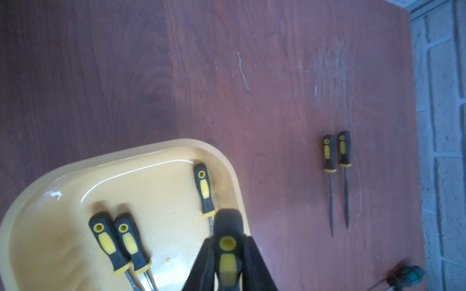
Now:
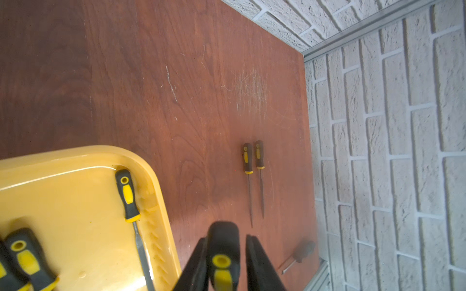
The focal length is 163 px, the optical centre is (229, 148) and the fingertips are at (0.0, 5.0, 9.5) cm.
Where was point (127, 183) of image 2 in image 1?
[204, 177]
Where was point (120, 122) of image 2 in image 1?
[197, 116]
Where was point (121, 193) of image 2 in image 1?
[199, 187]
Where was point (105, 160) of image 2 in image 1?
[185, 154]
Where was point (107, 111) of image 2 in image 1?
[185, 105]
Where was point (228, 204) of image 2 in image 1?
[303, 207]
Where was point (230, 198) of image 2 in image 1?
[306, 199]
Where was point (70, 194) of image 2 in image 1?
[158, 185]
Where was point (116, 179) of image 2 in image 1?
[194, 173]
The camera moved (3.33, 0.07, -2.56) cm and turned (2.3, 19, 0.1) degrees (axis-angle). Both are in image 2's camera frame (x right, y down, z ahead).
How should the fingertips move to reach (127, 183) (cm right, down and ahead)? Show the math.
Match in image 1: (204, 177)
Lens distortion: small
With the camera's turn undone = (204, 177) rotated by (-2.3, -19, -0.1) degrees = (143, 188)
Shift in x = 143 - 127 = 16 px
Pixels from centre = 143 - 229 = -86 px
Depth = (focal length * move right - pixels from centre * move ahead) / shift = (163 * 3.33 - (-86) * (-2.56)) / 16 = (542.79 - 220.16) / 16 = 322.63 / 16 = 20.2 cm
Right of the camera: about -12.7 cm
Down from the camera: about 4.0 cm
From the fingertips = (right, down, depth) - fingertips = (-12.7, 4.0, 20.2) - (0.0, 5.0, 9.5) = (-12.7, -1.0, 10.7) cm
Between the fingers? no
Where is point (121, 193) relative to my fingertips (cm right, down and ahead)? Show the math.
Match in image 1: (199, 187)
Lens distortion: small
With the camera's turn undone = (199, 187) rotated by (-2.3, -19, -0.1) degrees = (136, 200)
Shift in x = 136 - 121 = 15 px
Pixels from centre = 136 - 229 = -93 px
Depth = (focal length * move right - pixels from centre * move ahead) / shift = (163 * 3.33 - (-93) * (-2.56)) / 15 = (542.79 - 238.08) / 15 = 304.71 / 15 = 20.3 cm
Right of the camera: about -13.5 cm
Down from the camera: about 5.2 cm
From the fingertips = (right, down, depth) - fingertips = (-13.5, 5.2, 20.3) - (0.0, 5.0, 9.5) = (-13.5, 0.2, 10.8) cm
Between the fingers? no
